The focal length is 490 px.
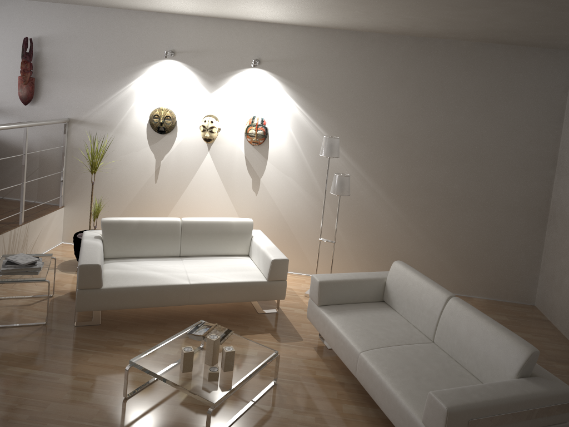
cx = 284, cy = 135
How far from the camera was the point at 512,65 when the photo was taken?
5.20 m

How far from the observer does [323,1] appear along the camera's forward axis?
150 inches

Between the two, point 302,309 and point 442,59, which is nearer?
point 302,309

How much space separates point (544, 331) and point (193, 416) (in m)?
3.56

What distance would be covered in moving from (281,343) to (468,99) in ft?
10.4

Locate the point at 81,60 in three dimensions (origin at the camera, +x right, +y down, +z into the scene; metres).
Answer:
(-2.33, -0.87, 5.60)

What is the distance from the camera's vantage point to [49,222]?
5.48m

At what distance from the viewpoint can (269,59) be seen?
5415 millimetres

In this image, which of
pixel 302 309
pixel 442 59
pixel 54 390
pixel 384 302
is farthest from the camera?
pixel 442 59

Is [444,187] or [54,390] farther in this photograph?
[444,187]

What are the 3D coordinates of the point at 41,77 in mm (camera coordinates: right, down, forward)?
(-2828, -681, 5659)

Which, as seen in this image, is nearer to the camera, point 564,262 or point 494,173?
point 564,262

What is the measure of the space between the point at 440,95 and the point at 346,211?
1639 mm

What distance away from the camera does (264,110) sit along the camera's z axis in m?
5.47

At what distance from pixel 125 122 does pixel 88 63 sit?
799 mm

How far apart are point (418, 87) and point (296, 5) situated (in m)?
1.91

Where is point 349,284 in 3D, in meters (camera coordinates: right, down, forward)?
(0.54, 1.23, 4.04)

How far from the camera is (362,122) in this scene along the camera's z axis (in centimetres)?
539

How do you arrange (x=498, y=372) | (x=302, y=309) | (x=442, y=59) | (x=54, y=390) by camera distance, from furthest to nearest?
(x=442, y=59)
(x=302, y=309)
(x=54, y=390)
(x=498, y=372)

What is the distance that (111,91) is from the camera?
5.60m

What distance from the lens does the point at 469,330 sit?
3232 mm

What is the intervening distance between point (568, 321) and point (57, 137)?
5.77 meters

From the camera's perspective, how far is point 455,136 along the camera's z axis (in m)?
5.31
